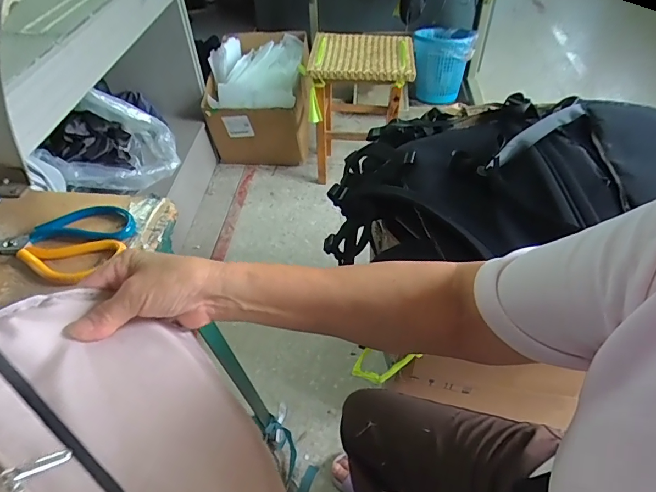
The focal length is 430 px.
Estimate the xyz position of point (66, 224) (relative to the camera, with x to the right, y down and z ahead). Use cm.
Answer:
(-27.8, -2.3, 45.4)

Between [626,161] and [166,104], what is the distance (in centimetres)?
146.0

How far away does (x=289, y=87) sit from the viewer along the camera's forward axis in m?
1.496

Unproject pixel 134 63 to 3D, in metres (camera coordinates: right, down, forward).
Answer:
(-0.665, -0.628, 1.466)

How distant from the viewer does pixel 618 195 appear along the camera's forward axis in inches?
23.12

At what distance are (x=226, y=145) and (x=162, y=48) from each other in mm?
391

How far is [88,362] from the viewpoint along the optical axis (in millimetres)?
291

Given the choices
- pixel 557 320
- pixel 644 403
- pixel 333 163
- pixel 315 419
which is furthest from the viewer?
pixel 333 163

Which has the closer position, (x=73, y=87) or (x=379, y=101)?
(x=73, y=87)

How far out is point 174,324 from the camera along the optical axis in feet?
1.126

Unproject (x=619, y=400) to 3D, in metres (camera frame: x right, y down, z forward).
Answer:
(0.156, 0.082, 0.228)

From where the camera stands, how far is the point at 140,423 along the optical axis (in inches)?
10.97

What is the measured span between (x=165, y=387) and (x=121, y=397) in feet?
0.099

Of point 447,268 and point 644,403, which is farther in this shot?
point 447,268

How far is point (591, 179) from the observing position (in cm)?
60.3

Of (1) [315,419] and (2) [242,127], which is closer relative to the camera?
(1) [315,419]

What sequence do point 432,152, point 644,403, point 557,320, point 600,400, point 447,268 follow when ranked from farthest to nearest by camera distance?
1. point 432,152
2. point 447,268
3. point 557,320
4. point 600,400
5. point 644,403

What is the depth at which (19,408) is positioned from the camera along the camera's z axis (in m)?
0.254

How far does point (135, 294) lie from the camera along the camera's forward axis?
12.11 inches

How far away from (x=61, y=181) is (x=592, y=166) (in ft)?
3.021

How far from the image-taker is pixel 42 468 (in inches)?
8.95

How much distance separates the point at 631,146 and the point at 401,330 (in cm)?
54.5

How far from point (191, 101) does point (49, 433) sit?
1.508m
